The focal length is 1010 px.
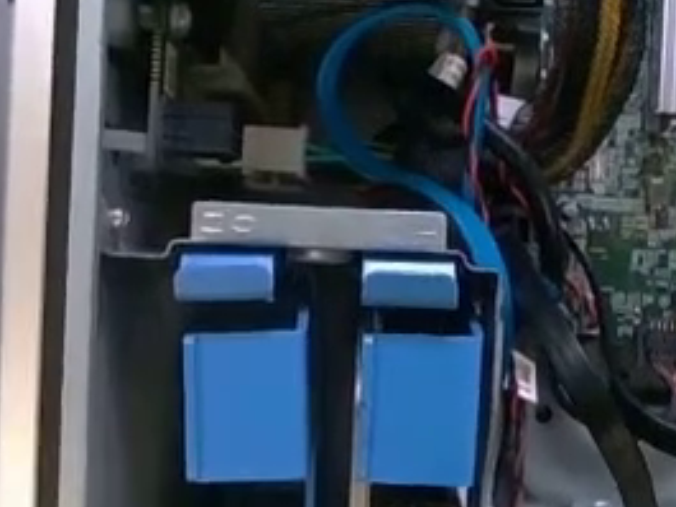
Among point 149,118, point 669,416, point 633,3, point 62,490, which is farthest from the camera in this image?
point 669,416

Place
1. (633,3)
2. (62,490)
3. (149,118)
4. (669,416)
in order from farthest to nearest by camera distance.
(669,416) > (633,3) > (149,118) > (62,490)

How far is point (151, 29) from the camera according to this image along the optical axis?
19.3 cm

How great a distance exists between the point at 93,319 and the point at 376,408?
1.96 inches

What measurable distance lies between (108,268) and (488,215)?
108mm

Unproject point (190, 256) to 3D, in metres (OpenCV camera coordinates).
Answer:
(-0.025, 0.001, 0.176)

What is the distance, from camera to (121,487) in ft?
0.648

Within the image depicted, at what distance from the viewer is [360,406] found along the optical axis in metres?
0.173

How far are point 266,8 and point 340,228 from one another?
0.086 meters

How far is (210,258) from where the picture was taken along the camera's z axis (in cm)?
17.4

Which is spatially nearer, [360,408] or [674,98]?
[360,408]

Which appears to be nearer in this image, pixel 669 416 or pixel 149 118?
pixel 149 118

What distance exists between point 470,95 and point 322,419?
0.264 feet

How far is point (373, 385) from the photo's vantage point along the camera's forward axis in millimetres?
173

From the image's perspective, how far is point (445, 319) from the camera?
0.578 ft

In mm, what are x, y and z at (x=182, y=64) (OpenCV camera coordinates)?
(-30, -37, 200)

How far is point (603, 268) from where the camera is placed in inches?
12.03

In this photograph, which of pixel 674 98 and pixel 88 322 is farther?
pixel 674 98

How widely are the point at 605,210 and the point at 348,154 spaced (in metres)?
0.107

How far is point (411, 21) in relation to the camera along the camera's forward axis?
23.2 cm

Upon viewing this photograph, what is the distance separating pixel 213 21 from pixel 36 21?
0.494ft

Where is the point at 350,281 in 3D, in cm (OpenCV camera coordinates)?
(0.2, 0.5, 18.1)

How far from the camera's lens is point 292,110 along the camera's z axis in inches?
9.98
